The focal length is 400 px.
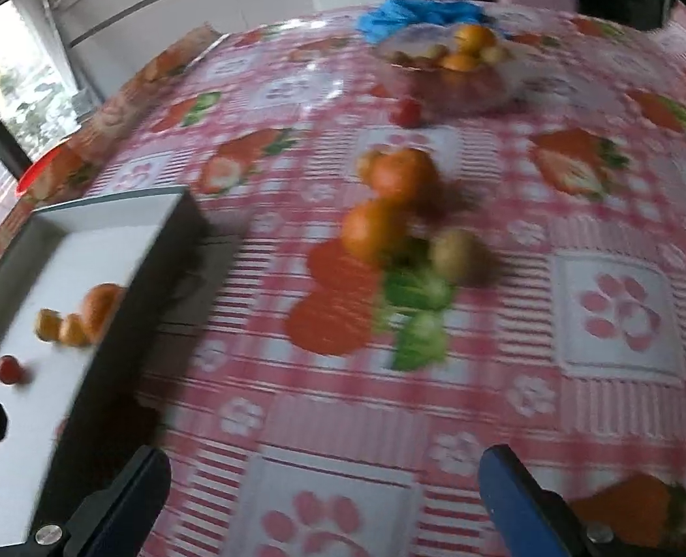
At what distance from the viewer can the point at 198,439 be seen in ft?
0.56

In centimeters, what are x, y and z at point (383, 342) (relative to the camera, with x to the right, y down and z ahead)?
(1.9, 2.9, 18.2)

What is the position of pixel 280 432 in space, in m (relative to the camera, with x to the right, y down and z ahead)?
(-0.027, 0.067, 0.165)

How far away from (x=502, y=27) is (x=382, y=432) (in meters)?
0.51

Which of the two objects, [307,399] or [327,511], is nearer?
[327,511]

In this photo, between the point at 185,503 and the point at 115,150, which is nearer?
the point at 185,503

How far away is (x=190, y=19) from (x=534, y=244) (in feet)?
5.29

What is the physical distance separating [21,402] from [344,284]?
0.770ft

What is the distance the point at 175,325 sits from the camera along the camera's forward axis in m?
0.22

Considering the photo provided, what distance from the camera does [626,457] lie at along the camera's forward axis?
12.3 centimetres

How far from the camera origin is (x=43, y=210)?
29.4cm

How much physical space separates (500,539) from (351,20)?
2.040 ft

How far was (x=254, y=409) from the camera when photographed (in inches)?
6.83

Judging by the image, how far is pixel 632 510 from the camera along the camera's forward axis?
0.11 meters

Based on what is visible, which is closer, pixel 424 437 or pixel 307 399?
pixel 424 437

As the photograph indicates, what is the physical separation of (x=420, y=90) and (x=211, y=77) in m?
0.33

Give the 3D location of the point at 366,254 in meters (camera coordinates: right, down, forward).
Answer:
(0.011, -0.012, 0.194)

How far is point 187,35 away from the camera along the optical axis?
54.0 cm

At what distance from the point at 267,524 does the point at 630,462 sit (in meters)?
0.15

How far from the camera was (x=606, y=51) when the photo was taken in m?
0.35

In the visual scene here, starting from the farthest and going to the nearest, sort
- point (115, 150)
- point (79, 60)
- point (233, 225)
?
point (79, 60) → point (115, 150) → point (233, 225)

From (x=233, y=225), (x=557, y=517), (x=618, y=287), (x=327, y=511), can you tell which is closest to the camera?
(x=557, y=517)

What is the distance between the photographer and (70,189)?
366 mm
